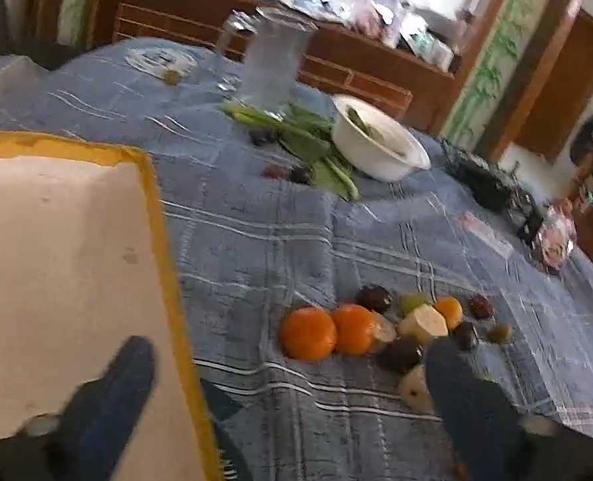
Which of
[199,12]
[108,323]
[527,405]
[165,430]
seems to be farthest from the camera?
[199,12]

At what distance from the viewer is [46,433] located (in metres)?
0.066

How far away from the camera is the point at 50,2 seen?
1106 millimetres

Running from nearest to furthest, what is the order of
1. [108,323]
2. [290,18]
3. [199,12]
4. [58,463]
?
[58,463] < [108,323] < [290,18] < [199,12]

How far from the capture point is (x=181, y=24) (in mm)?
1068

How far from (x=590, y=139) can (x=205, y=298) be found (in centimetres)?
360.3

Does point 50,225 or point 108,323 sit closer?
point 108,323

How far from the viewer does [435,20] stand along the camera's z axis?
1.216 meters

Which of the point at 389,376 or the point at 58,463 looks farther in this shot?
the point at 389,376

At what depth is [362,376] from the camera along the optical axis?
27.2 cm

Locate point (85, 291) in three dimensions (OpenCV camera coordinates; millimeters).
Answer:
(-139, 34, 243)

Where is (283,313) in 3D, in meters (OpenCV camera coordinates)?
(-0.009, 0.050, 0.276)

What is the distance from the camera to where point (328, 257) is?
34.6 centimetres

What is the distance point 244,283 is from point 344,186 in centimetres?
22.1

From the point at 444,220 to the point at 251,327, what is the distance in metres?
0.330

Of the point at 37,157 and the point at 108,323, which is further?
the point at 37,157

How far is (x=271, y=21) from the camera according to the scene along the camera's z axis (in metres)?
0.462

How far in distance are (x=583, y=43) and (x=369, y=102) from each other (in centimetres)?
428.2

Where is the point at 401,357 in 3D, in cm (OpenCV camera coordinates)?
(7.5, 8.4, 27.8)

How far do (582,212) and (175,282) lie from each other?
354.5cm

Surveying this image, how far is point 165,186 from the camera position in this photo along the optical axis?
1.167ft

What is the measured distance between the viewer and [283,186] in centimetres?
39.9

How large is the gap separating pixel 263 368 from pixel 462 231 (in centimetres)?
35.9
